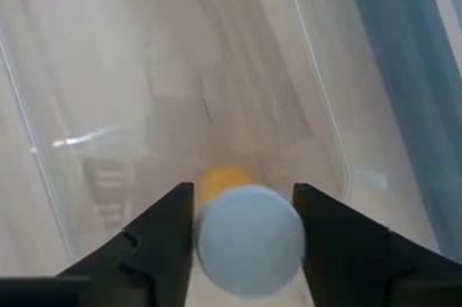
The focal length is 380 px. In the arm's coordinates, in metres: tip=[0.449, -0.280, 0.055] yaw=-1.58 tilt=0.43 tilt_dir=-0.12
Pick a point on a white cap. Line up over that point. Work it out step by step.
White cap: pixel (249, 238)
Going straight down, the gripper lands at: (249, 197)
Gap right in the picture ≈ -0.004 m
Gap up in the picture ≈ -0.006 m
Picture right, in the arm's axes = (cos(yaw), sin(yaw)) = (cos(-1.58), sin(-1.58)) = (-0.009, -1.000)
Picture up, in the arm's axes = (-sin(yaw), cos(yaw)) = (1.000, -0.009)
Move = gap right · picture right + gap up · picture up = -0.004 · (-0.009, -1.000) + (-0.006) · (1.000, -0.009) = (-0.006, 0.004) m
New position = tip + move = (0.449, -0.280) + (-0.006, 0.004) = (0.443, -0.276) m
Length of the move = √((-0.006)² + 0.004²) = 0.007 m
Lined up before moving (within 0.02 m)? 0.007 < 0.02, so yes
